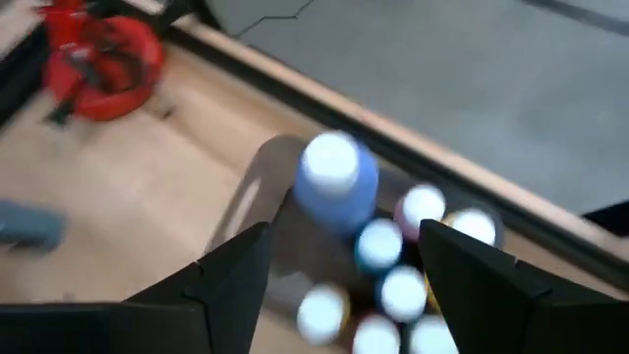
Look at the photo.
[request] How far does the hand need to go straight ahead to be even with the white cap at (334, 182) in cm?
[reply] Approx. 4.8cm.
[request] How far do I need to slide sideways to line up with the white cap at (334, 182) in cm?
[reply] Left by 0.4cm.
